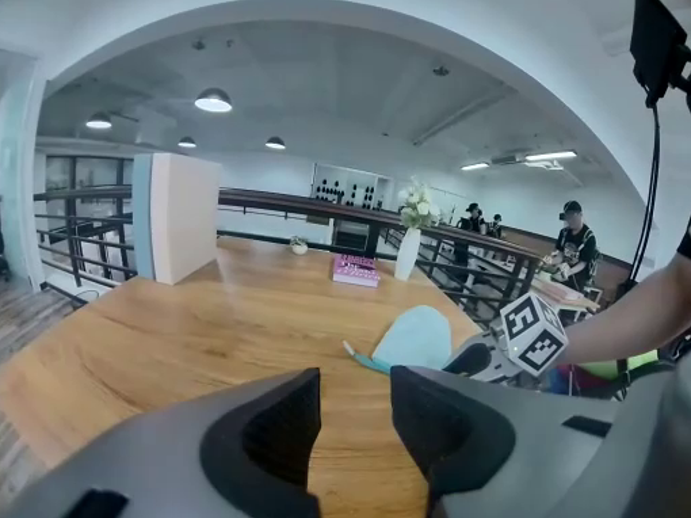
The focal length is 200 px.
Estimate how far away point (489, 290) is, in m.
1.868
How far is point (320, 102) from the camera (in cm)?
392.2
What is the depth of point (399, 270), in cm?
80.3
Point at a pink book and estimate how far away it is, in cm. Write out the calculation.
Location: (348, 270)
Endpoints: (333, 266), (378, 274)
Apparent size = √((378 − 333)² + (274 − 266)²) = 46 px
Real size ≈ 16.4 cm
Distance = focal length × real size / apparent size = 200 × 16.4 / 46 = 71.3 cm
